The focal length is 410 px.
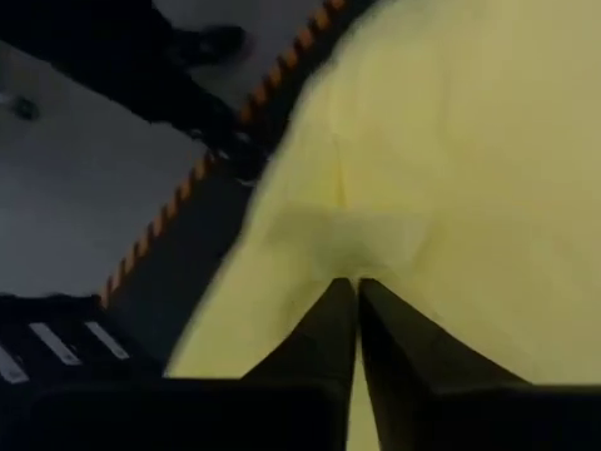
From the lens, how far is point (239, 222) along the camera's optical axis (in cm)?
100.9

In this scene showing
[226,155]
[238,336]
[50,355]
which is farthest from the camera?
[226,155]

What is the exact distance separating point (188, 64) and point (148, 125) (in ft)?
0.70

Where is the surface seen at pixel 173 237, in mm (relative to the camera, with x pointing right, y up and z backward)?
(-331, -31, -1067)

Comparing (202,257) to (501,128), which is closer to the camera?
(501,128)

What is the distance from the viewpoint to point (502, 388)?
3.7cm

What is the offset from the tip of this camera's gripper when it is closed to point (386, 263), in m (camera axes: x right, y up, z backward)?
(0.014, 0.007, -0.022)

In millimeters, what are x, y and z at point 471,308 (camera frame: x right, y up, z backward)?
(54, -27, -127)

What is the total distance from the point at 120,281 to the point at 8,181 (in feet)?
1.80

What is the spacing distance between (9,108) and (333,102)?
4.832ft

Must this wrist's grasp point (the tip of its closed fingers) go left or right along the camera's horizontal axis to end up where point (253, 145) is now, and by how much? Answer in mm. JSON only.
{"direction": "left", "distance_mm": 126}

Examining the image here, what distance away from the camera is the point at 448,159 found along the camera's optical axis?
0.13m

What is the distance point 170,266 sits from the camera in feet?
3.47

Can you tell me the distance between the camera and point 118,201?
115.8 centimetres

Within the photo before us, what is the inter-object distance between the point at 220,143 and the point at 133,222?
0.37 meters

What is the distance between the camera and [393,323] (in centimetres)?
7.7

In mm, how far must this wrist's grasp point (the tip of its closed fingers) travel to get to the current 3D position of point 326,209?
37

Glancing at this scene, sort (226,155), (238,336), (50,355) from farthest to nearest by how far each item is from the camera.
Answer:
(226,155) > (50,355) > (238,336)

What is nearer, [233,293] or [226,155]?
[233,293]

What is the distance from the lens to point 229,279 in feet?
0.43

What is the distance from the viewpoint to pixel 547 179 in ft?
0.41

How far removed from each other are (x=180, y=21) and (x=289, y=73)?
374 millimetres

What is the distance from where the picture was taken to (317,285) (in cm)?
12.7

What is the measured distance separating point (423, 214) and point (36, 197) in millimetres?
1391

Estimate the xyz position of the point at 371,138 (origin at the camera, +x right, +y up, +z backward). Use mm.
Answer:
(25, 31, -142)

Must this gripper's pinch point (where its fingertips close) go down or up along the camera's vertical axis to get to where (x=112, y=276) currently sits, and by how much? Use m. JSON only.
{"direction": "down", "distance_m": 0.120}

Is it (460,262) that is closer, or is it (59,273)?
(460,262)
